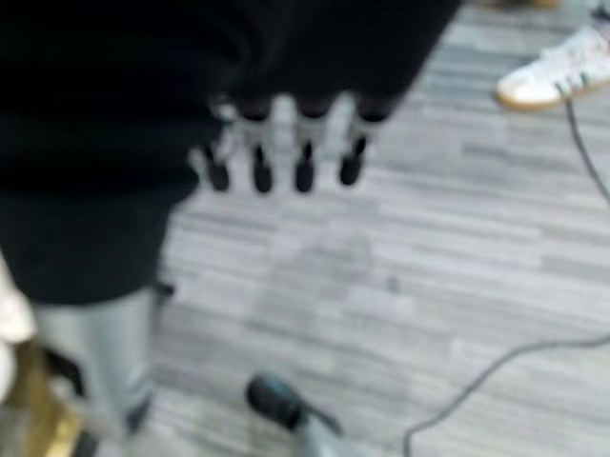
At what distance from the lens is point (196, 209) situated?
726mm

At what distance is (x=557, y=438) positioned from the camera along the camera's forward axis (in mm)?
494

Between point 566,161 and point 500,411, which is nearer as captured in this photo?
point 500,411

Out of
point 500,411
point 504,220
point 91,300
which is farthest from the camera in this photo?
point 504,220

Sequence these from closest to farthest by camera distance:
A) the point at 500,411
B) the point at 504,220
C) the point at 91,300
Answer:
the point at 91,300 < the point at 500,411 < the point at 504,220

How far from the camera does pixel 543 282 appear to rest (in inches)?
22.59

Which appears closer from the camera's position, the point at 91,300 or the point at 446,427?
the point at 91,300

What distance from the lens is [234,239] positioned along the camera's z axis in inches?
27.08

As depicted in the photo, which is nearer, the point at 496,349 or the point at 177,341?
the point at 496,349

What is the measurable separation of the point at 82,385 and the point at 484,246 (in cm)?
67.5

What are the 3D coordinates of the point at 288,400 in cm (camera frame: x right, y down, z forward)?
(-0.4, 27.8, 53.2)

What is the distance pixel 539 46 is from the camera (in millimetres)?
754

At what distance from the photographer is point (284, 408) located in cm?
52.7

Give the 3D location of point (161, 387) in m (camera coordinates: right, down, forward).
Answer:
(-0.256, 0.288, 0.599)

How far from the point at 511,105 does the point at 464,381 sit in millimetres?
614

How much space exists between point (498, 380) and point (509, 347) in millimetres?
62

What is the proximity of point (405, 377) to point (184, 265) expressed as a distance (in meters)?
0.508

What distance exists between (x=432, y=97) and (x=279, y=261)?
21.62 inches

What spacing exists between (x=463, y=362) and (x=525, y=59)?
75.1 centimetres

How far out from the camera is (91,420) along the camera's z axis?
0.244m

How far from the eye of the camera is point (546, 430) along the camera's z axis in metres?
0.499

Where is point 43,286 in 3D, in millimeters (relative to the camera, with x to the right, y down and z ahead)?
(-129, 23, 157)

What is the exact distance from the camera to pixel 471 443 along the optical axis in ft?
1.669
